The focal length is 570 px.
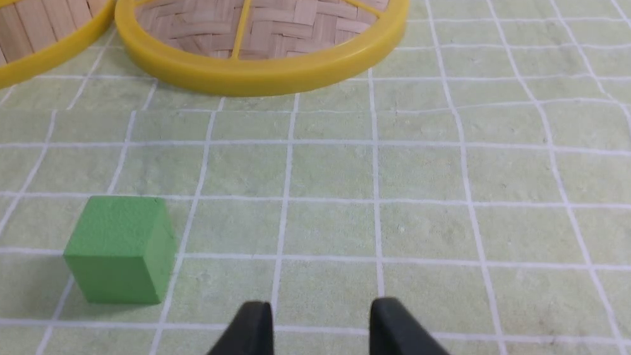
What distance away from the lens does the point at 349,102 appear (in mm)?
369

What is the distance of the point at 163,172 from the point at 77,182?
4.7 centimetres

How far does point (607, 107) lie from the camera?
355 mm

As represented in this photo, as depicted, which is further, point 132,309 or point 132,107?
point 132,107

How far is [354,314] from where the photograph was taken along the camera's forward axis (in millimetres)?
249

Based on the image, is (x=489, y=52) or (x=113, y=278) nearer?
(x=113, y=278)

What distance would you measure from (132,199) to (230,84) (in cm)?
13.7

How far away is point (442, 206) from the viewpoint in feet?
0.973

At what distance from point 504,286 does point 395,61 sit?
19.6 centimetres

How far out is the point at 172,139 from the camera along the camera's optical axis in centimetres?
33.7

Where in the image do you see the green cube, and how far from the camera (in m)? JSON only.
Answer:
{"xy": [122, 246], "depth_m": 0.235}

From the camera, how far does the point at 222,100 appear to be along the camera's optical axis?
0.372 meters

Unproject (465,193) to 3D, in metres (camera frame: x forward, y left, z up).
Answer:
(0.302, -0.078, -0.009)

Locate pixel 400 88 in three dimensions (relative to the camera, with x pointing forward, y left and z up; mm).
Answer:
(380, -56, 59)

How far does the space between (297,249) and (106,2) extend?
0.282m

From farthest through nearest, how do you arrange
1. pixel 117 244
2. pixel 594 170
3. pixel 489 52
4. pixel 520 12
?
pixel 520 12, pixel 489 52, pixel 594 170, pixel 117 244

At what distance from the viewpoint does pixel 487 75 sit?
0.392 metres

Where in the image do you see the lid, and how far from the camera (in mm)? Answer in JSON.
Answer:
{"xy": [259, 26], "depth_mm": 389}

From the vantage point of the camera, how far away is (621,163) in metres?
0.319
